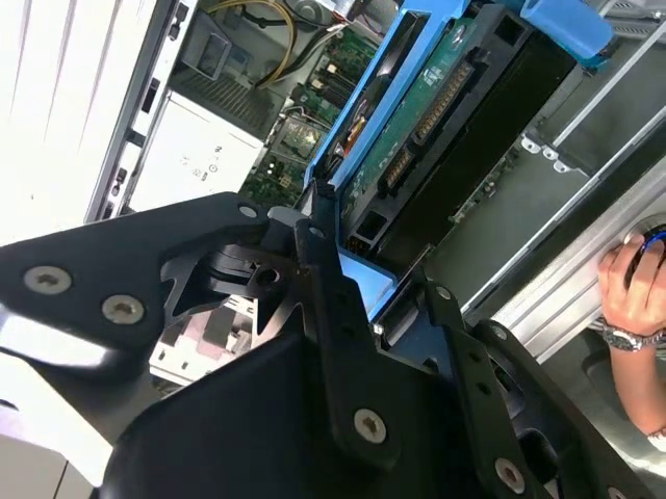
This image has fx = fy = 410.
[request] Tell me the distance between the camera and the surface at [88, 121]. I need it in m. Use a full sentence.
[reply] Measured from the camera, the surface at [88, 121] is 0.475 m away.
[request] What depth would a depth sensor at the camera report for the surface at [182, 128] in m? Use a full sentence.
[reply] The distance between the lens and the surface at [182, 128] is 0.315 m.
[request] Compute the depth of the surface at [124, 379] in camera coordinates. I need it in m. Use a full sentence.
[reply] Seen from the camera, the surface at [124, 379] lies at a depth of 0.065 m.
